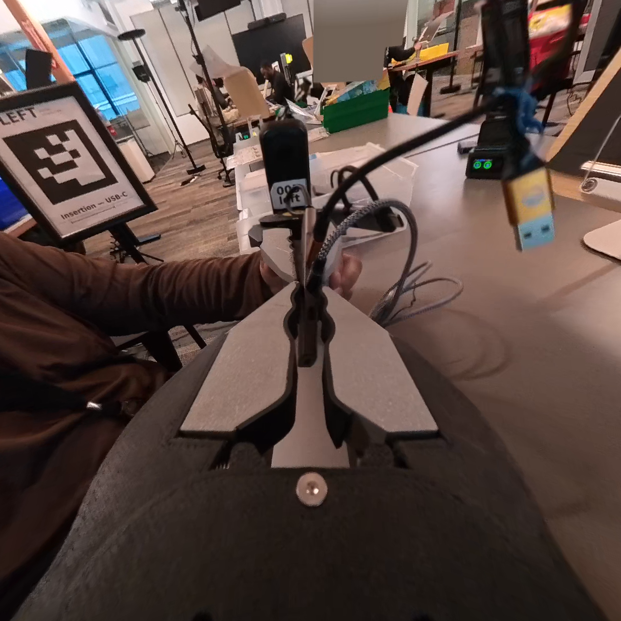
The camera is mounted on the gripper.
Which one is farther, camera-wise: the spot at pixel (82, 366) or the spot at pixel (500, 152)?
the spot at pixel (500, 152)
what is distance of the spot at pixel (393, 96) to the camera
386.1 centimetres
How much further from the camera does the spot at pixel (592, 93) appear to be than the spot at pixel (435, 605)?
24.4 centimetres
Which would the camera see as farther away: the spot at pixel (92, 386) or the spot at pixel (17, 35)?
the spot at pixel (17, 35)
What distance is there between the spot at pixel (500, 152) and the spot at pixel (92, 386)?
75.0 centimetres
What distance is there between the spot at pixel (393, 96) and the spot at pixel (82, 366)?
503.3 centimetres
